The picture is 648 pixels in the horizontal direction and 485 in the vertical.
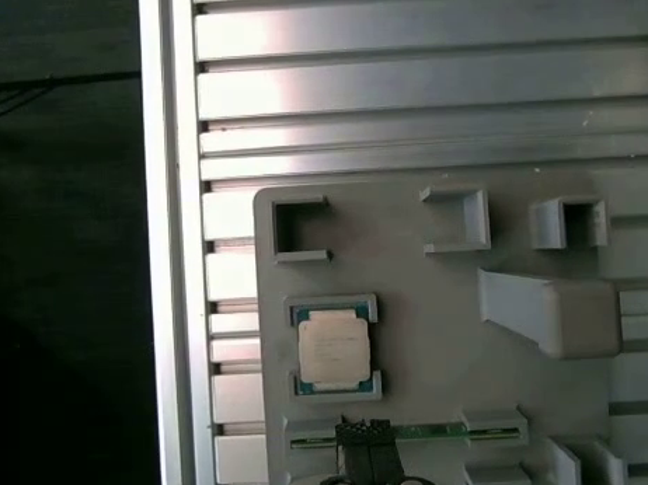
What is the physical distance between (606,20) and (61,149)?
3.862 feet

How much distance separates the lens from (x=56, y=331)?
1.235 meters

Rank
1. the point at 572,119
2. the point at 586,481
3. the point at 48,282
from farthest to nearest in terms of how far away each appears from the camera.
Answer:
the point at 48,282, the point at 572,119, the point at 586,481

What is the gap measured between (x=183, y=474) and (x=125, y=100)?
105.0cm

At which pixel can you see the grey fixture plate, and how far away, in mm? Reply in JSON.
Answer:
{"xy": [446, 352], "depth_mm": 354}

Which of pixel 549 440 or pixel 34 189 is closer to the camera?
pixel 549 440

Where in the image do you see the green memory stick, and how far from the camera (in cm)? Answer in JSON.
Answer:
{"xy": [425, 429], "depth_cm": 34.6}

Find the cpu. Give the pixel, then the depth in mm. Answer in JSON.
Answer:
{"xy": [334, 348], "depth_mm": 342}

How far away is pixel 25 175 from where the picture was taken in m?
1.244

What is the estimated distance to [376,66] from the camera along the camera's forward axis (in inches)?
14.33

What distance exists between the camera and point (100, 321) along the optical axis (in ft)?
4.043

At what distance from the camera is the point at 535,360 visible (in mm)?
352

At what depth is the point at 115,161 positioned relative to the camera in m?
1.237

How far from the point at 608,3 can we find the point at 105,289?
1131mm

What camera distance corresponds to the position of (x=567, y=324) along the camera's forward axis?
0.702 feet

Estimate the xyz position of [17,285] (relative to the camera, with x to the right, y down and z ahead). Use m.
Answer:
(-0.680, 0.095, 1.239)

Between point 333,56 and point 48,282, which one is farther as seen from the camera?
point 48,282

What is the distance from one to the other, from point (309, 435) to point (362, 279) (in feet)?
0.328

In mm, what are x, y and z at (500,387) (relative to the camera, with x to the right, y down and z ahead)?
(112, 92, 353)

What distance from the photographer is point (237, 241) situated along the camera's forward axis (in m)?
0.371
